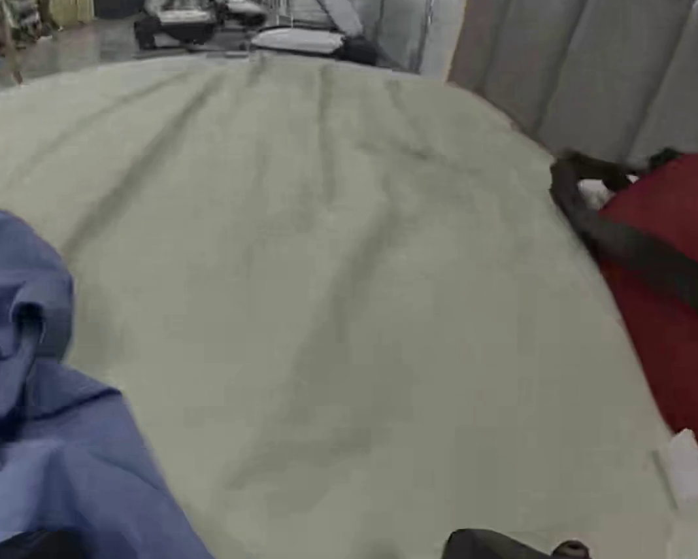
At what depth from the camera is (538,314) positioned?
0.215 meters

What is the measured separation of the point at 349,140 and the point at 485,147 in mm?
179

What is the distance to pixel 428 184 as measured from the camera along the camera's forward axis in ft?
0.971

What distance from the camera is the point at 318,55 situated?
5.894 feet

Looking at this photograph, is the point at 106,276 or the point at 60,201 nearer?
the point at 106,276

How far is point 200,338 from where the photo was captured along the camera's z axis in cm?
14.5

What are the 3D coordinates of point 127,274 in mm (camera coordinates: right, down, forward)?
(-108, -7, 163)

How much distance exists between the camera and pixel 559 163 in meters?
0.364

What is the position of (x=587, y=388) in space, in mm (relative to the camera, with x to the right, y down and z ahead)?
(141, 53, 184)

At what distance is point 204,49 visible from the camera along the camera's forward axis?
8.270 ft

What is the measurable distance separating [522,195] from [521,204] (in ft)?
0.076

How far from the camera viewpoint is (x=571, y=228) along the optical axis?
329 millimetres

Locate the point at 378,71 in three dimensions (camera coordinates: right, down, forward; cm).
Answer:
(7.0, -38.2, 62.9)

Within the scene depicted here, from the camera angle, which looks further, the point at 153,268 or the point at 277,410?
the point at 153,268

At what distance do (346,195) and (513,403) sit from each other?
0.546 feet

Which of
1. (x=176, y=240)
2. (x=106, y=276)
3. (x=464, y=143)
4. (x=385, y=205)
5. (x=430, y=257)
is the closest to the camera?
(x=106, y=276)

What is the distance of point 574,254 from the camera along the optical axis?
292 mm

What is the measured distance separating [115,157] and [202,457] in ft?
0.826

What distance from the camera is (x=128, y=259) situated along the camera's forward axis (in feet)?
0.557

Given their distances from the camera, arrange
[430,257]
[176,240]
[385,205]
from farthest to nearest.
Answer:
[385,205]
[430,257]
[176,240]

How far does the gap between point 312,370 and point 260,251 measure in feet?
0.251

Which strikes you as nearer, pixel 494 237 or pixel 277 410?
pixel 277 410

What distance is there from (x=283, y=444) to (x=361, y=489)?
1.30 inches
